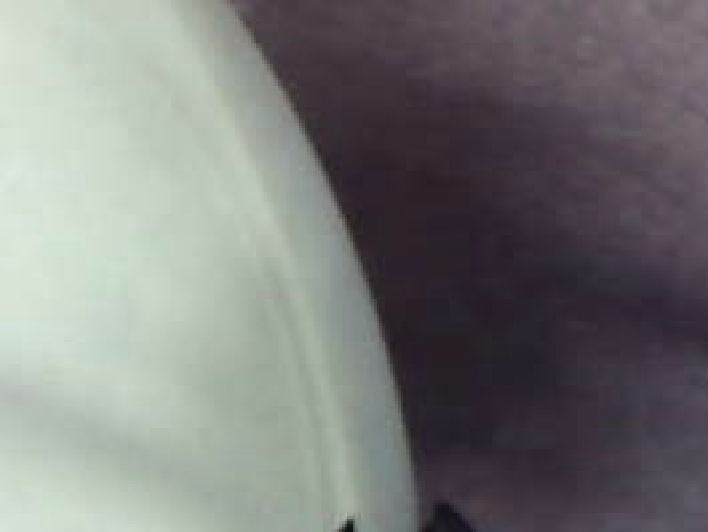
Operator: Can you estimate how far point 337,490 is from point 129,399 in inches?
Robot: 2.1 in.
Operator: Give me the depth of point 476,279. Report lengths in inches.
Robot: 8.2 in.
Operator: In the actual world, point 468,340 is how far from point 276,196 in inches?
Robot: 4.3 in.
Operator: How much farther off is point 468,340 than point 337,490 in inches?
Robot: 3.4 in.
Operator: Check if point 57,383 is closer to camera than point 276,196.
Robot: Nope.
